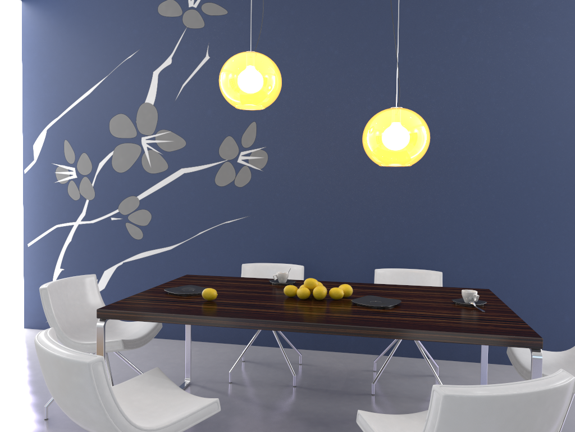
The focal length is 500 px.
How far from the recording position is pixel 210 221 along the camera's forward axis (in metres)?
4.53

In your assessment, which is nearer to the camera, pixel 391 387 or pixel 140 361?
pixel 391 387

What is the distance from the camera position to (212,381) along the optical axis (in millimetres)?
3621

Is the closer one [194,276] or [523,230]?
[194,276]

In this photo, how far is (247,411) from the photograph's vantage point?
313cm

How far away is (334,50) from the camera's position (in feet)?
13.9

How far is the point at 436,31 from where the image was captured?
13.4 feet

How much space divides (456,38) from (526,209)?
58.9 inches

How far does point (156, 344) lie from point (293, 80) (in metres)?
2.65

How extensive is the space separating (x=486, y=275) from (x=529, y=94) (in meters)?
1.48

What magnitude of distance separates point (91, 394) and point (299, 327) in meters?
0.93

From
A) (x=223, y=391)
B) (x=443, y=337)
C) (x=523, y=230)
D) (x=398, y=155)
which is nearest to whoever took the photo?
(x=443, y=337)

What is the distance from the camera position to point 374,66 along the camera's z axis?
419cm

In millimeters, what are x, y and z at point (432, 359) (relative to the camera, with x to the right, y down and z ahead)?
(1088, 1076, 3734)

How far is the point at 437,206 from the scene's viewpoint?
4.13 meters

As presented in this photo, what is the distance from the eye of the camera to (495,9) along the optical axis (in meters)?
3.99

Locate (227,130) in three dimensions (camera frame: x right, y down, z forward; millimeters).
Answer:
(-541, -763, 4465)

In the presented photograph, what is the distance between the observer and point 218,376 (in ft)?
12.2

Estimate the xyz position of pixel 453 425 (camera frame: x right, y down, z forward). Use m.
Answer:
(0.48, 0.61, 1.45)

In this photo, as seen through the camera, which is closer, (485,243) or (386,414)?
(386,414)

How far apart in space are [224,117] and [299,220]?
114 centimetres

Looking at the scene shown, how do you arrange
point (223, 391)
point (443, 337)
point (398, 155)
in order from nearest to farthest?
1. point (443, 337)
2. point (398, 155)
3. point (223, 391)

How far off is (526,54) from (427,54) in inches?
30.0
